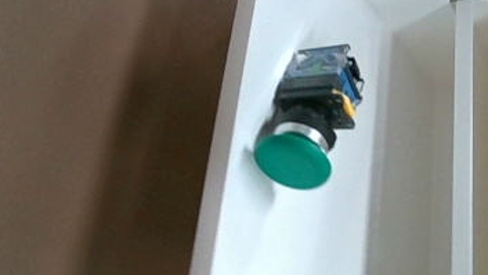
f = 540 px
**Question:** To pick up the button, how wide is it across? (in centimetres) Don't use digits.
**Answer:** four centimetres

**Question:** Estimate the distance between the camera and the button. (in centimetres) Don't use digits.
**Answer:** twenty-six centimetres

